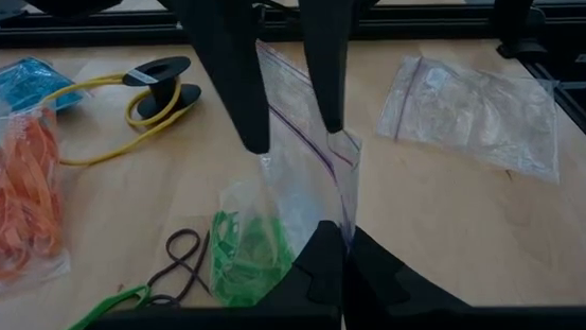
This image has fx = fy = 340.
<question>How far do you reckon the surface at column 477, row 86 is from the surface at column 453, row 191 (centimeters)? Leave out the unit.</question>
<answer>16.6</answer>
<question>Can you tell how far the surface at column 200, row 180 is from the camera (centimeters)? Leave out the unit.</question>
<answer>29.2</answer>
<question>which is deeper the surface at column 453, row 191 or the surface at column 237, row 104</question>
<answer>surface at column 453, row 191</answer>
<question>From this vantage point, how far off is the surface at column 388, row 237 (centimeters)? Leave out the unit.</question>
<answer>24.2</answer>
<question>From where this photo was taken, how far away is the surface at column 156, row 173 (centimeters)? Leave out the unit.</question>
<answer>30.1</answer>
